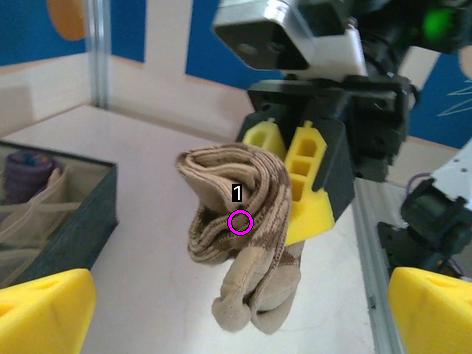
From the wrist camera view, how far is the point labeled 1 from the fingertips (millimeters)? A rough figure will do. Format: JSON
{"estimate_mm": 27}
